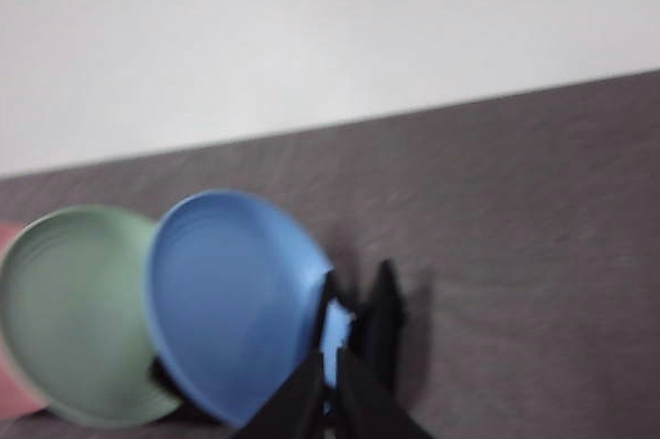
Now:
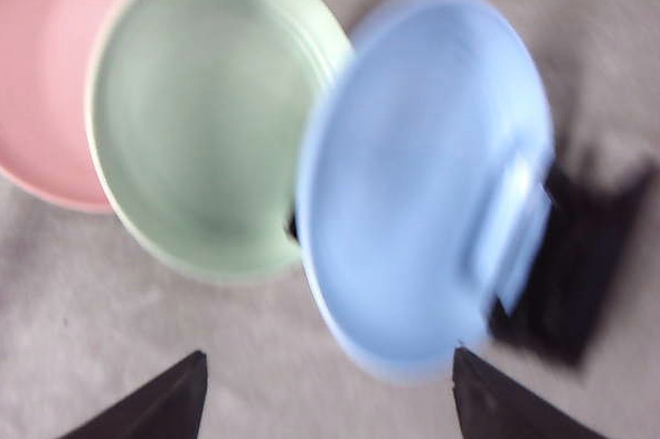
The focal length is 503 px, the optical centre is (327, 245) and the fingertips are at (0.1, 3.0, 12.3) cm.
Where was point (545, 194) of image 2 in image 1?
[341, 308]
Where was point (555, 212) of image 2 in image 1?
[354, 321]
